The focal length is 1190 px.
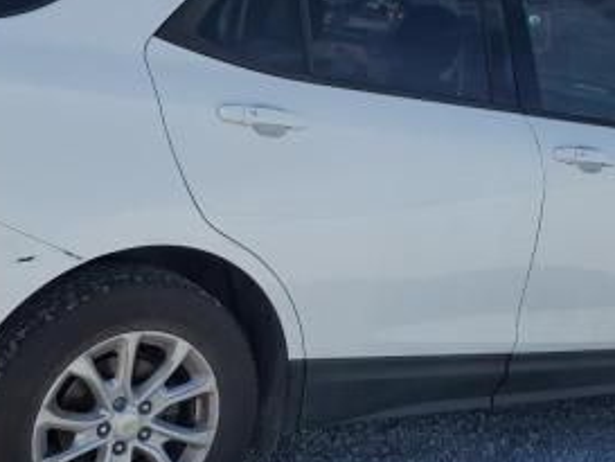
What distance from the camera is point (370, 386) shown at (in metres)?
3.60

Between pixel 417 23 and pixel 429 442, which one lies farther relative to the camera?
pixel 429 442

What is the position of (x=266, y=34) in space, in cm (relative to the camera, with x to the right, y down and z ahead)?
(-11, -54, 331)

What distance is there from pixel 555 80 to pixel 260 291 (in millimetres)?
1325

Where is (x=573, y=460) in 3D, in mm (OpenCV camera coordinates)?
(995, 860, 4465)

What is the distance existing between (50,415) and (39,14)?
3.32 ft

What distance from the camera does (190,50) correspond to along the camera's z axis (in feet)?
10.3

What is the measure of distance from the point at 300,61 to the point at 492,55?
2.52 feet

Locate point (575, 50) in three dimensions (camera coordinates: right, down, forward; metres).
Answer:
(0.91, -0.61, 4.04)

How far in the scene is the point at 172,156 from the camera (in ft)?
9.99

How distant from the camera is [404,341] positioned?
3621mm

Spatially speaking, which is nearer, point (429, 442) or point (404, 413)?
point (404, 413)

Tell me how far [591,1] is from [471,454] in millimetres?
1687

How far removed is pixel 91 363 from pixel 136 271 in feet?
0.87

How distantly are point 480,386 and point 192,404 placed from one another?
1061mm

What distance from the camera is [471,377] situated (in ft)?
12.6

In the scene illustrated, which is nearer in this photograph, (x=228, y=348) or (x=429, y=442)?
(x=228, y=348)

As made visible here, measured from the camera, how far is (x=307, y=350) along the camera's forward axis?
11.2ft

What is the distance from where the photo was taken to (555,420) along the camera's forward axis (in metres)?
4.87

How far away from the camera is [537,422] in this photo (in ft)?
15.8

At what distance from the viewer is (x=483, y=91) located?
3.75 meters
